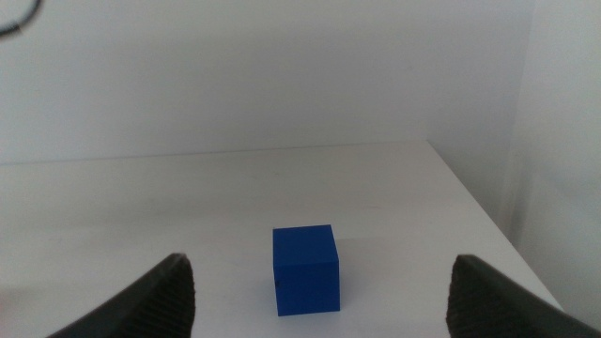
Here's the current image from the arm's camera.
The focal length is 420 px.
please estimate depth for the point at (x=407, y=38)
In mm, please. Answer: approximately 596 mm
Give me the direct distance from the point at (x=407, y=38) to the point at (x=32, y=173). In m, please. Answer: approximately 0.583 m
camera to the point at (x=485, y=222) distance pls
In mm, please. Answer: approximately 440 mm
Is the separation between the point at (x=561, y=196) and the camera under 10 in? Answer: no
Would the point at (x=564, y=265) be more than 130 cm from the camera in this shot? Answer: no
